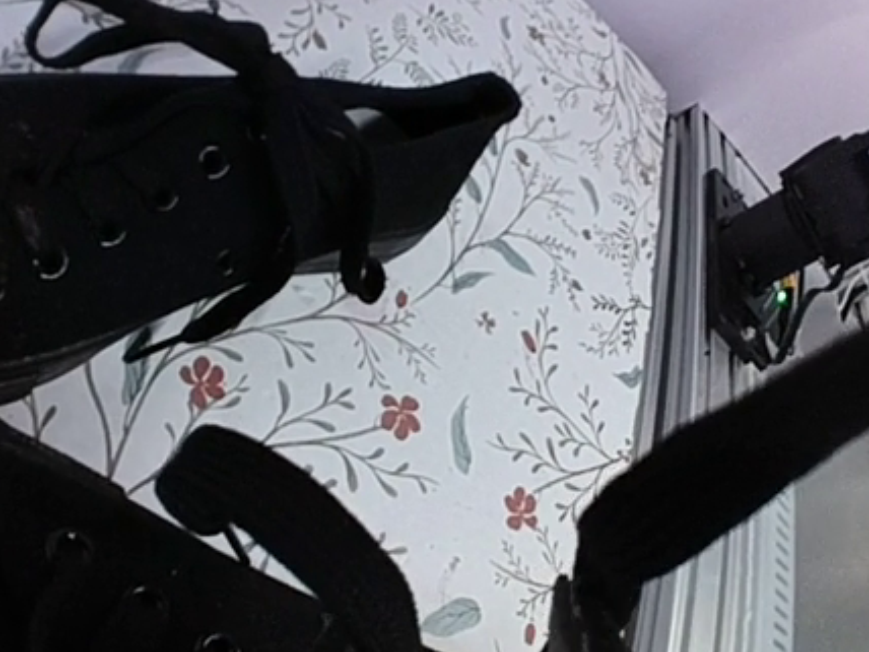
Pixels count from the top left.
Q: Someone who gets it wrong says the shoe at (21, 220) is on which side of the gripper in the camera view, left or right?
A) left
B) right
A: B
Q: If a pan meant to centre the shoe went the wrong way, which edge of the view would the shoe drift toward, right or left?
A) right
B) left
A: B
